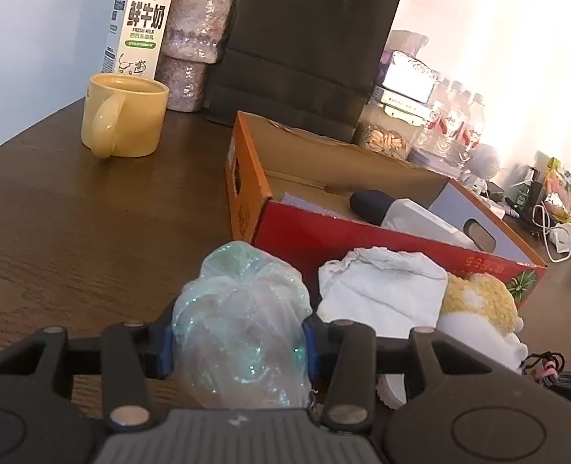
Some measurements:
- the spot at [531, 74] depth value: 71.8 cm
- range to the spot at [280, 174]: 46.5 cm
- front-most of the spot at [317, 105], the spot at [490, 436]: the spot at [490, 436]
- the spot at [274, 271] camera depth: 13.5 cm
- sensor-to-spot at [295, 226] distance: 24.0 cm
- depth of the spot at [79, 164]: 33.7 cm
